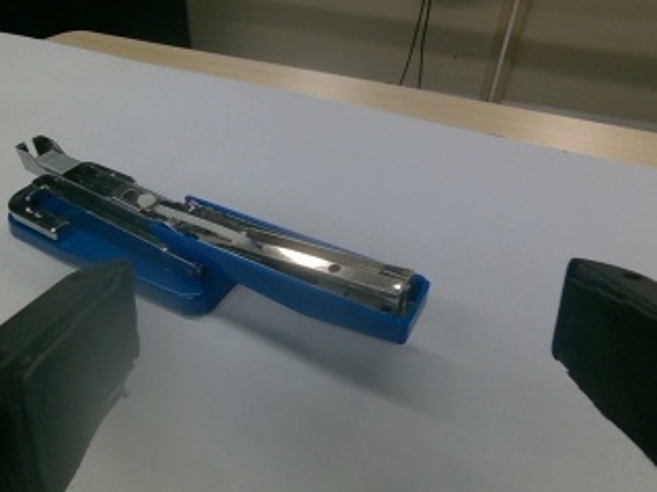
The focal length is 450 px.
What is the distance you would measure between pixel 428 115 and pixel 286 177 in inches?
6.72

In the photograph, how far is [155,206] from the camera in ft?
0.636

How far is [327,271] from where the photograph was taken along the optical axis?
0.518 feet

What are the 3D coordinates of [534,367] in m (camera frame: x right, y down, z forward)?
(0.078, 0.046, 0.173)

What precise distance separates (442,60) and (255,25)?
2.005ft

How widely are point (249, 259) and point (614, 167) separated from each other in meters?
0.240

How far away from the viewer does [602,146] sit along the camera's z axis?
0.342 meters

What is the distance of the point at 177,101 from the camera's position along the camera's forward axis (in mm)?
345

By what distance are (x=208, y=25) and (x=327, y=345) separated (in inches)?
63.07

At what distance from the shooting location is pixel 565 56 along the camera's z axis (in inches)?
48.59

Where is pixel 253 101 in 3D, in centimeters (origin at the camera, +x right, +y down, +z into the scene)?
(-5.9, -11.3, 34.6)

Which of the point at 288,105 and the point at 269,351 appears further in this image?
the point at 288,105

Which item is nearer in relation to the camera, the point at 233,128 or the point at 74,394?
the point at 74,394

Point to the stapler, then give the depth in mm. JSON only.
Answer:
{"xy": [208, 255], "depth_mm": 177}

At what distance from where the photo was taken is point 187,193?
0.255 meters

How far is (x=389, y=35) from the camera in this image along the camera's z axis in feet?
4.340

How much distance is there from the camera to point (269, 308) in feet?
0.628

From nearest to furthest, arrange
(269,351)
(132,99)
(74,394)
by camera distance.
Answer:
(74,394) → (269,351) → (132,99)
